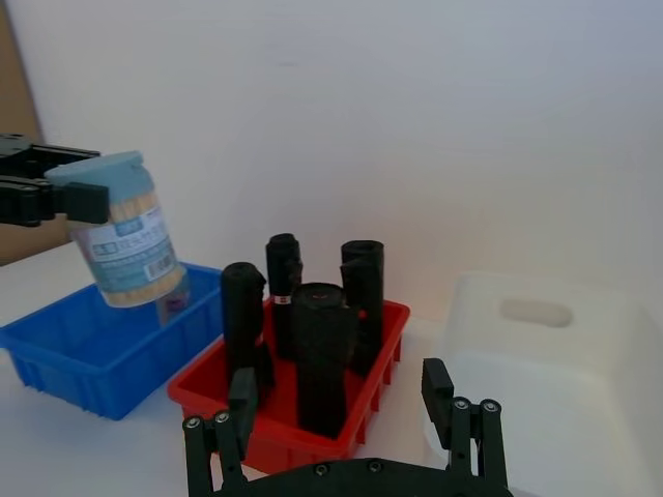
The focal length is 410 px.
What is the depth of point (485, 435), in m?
0.135
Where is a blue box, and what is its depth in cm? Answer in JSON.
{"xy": [97, 356], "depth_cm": 52.5}
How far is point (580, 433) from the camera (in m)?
0.403
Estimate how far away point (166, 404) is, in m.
0.448
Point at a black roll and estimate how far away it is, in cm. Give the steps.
Location: (325, 325)
Opposite edges: (296, 361), (348, 359)
Span in pixels = √((348 − 296)² + (361 − 359)²) = 52 px
True span ≈ 4.5 cm
Depth = focal length × true span ÷ span in pixels = 410 × 4.5 ÷ 52 = 35.5 cm
